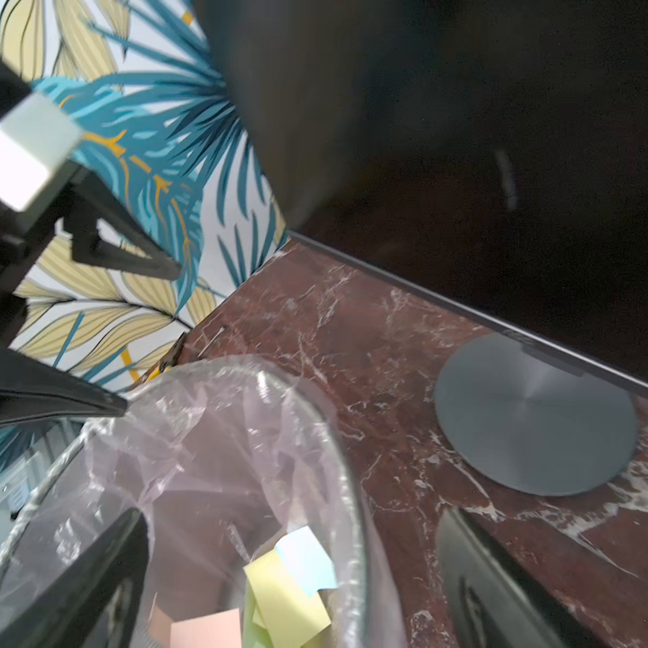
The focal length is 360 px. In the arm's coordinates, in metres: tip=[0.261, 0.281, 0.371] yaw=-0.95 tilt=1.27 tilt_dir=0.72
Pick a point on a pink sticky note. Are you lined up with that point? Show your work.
Pink sticky note: pixel (208, 626)
Going straight down, the gripper lands at: (358, 598)
Gap right in the image ≈ -0.137 m
Gap up in the image ≈ 0.011 m, after correcting for the viewing angle (in raw pixels, the point is below the landing spot)
Image right, in the arm's axes = (cos(yaw), sin(yaw)) = (cos(-0.95), sin(-0.95)) = (0.582, -0.813)
Image up, in the arm's axes = (-sin(yaw), cos(yaw)) = (0.813, 0.582)
Move = gap right × image right + gap up × image up = -0.137 × (0.582, -0.813) + 0.011 × (0.813, 0.582) = (-0.071, 0.118) m
Goal = tip + move = (0.261, 0.281) + (-0.071, 0.118) = (0.190, 0.399) m
Distance to move = √((-0.071)² + 0.118²) = 0.138 m
Lined up (within 0.02 m)? 0.138 ≥ 0.02, so no
